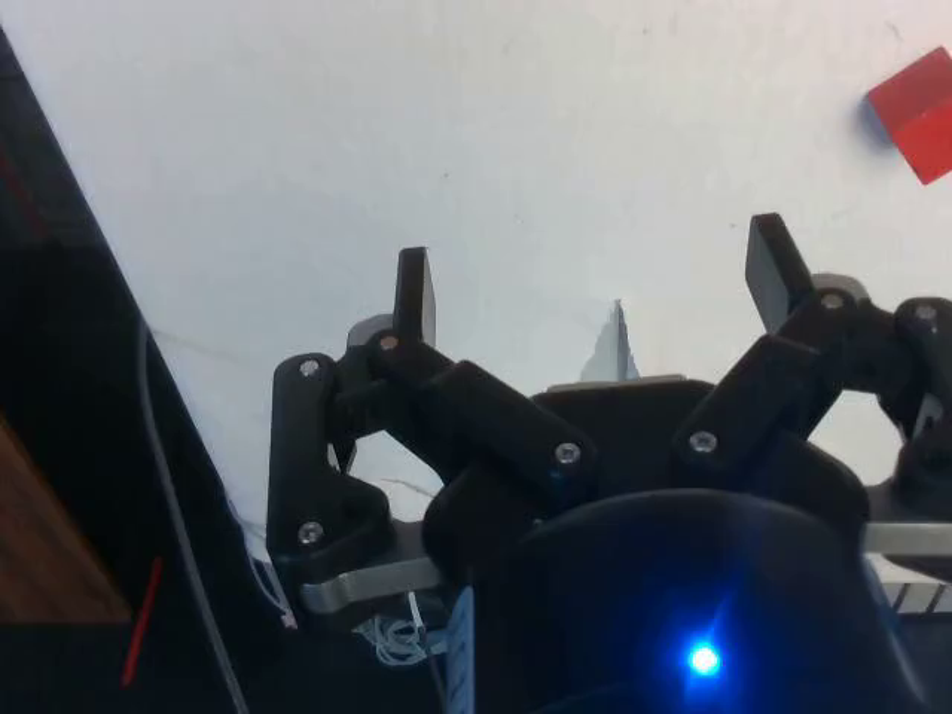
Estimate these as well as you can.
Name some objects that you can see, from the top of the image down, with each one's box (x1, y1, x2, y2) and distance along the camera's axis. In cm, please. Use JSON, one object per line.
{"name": "red cube", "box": [869, 48, 952, 184], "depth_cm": 53.2}
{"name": "brown wooden board", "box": [0, 419, 129, 623], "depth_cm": 105.7}
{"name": "red stick", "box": [122, 556, 162, 689], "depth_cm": 116.2}

